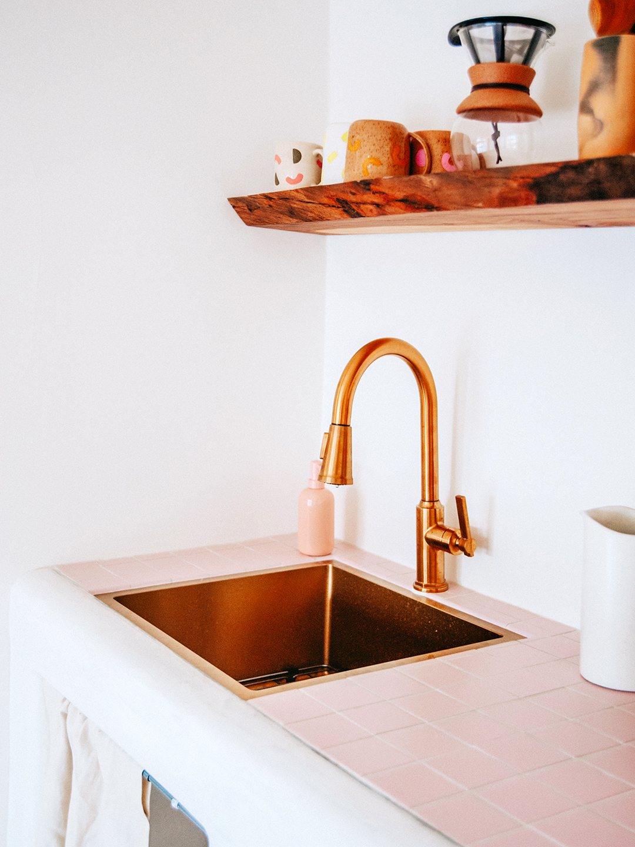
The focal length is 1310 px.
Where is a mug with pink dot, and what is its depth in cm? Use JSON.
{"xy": [432, 152], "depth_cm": 192.7}
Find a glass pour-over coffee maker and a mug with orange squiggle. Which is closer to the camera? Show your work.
Glass pour-over coffee maker: at (498, 92), depth ≈ 170.9 cm
Mug with orange squiggle: at (378, 150), depth ≈ 190.7 cm
Compare the depths: 170.9 < 190.7
Closer: glass pour-over coffee maker
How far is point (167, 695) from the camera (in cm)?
170.9
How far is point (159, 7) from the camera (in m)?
2.179
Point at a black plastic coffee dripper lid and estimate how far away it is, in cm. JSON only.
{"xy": [502, 38], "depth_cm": 170.8}
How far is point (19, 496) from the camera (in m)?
2.127
